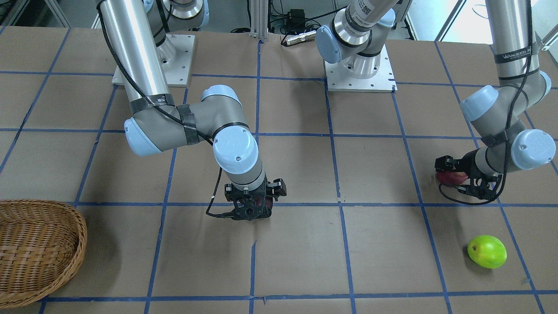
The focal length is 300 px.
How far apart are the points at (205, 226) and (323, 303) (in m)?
0.356
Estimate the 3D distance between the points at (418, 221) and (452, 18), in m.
1.532
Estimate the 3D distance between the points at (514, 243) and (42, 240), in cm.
124.1
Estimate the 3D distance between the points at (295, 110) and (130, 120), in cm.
57.8
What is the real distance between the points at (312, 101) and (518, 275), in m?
0.758
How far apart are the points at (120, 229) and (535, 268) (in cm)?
109.7
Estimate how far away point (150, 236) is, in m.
0.797
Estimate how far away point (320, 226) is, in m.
0.831
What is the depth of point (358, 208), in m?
0.862
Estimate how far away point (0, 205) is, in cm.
75.7
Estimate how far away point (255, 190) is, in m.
0.661
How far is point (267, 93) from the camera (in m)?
1.055
